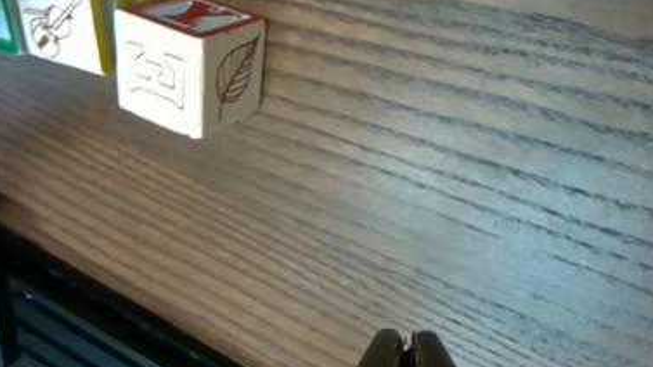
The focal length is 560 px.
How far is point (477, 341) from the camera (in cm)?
18.6
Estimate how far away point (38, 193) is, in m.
0.257
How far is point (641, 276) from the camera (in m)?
0.153
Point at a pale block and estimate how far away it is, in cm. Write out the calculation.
Pixel: (191, 42)
Opposite edges: (116, 65), (262, 65)
Size in the image = 262 - 116 = 146 px
True size ≈ 4.0 cm
Depth = focal length · true size / size in the image = 560 · 4.0 / 146 = 15.3 cm
